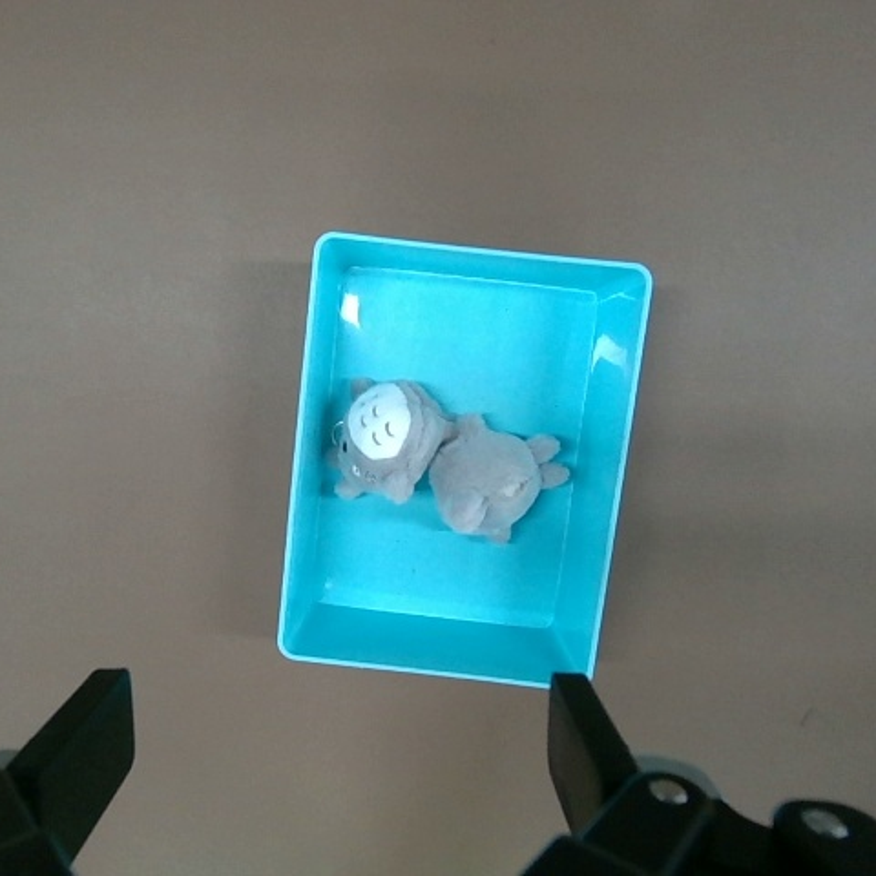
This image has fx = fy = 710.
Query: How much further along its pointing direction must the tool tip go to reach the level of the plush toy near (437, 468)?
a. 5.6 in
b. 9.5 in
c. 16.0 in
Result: c.
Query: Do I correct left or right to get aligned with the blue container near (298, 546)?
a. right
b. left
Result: b.
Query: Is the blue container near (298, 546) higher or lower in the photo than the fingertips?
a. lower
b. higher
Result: b.
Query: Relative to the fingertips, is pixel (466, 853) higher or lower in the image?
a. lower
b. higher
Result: a.
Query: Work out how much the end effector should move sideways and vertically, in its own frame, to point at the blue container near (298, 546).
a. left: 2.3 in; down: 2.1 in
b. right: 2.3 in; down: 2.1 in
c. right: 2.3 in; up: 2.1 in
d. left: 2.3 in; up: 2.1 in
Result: a.
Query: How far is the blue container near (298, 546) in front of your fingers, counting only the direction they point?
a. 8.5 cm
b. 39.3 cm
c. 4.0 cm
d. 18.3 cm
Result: b.
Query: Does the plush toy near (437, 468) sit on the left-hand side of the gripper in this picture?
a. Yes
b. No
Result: b.
